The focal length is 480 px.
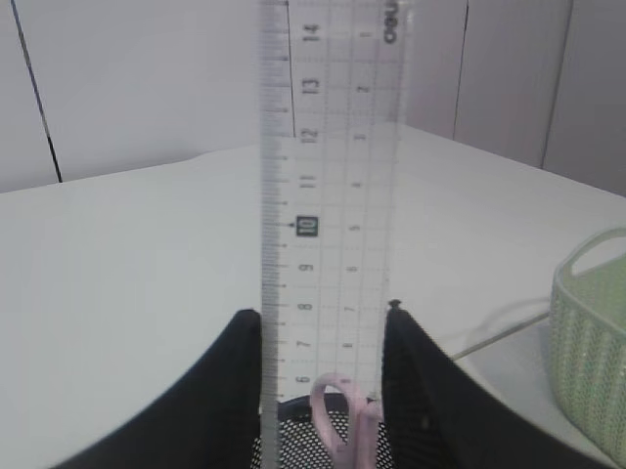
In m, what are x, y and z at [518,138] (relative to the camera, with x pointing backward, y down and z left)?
(-1.150, -0.191, -0.488)

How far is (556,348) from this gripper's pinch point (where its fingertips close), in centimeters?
23.2

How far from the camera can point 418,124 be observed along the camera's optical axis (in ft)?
3.26

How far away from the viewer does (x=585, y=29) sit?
1060 millimetres

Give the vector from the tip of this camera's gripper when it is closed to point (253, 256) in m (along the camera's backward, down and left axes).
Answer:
(-0.381, 0.008, 0.064)

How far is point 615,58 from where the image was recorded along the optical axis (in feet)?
3.33

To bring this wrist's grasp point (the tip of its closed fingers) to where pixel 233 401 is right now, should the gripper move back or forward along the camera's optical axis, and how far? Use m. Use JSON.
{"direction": "back", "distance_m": 0.034}

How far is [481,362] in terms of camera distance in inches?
14.02

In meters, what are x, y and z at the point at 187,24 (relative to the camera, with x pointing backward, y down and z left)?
(-0.723, -0.289, 0.188)

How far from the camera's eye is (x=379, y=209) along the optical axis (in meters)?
0.10

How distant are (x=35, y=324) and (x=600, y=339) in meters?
0.41

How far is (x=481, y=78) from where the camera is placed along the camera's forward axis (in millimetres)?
1023

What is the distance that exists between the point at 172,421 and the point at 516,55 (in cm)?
114.2

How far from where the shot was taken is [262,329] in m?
0.11

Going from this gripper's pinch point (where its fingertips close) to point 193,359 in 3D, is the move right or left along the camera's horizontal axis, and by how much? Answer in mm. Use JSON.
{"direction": "left", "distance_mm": 93}

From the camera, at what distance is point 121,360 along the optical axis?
36.7 centimetres

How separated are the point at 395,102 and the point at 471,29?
0.98 m

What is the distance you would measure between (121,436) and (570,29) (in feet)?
4.16

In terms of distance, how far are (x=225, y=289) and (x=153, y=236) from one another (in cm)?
14.8

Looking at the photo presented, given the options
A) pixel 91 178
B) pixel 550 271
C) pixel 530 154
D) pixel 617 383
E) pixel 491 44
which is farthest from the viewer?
pixel 530 154

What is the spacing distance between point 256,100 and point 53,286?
470 mm

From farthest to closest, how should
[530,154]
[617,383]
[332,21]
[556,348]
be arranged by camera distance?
[530,154] > [556,348] > [617,383] > [332,21]

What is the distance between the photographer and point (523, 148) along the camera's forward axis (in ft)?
3.85

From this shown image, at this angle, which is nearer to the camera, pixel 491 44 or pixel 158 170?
pixel 158 170

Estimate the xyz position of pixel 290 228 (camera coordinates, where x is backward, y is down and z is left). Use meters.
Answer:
(-0.104, 0.002, 0.005)

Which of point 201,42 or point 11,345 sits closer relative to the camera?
point 11,345

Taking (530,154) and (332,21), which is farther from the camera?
(530,154)
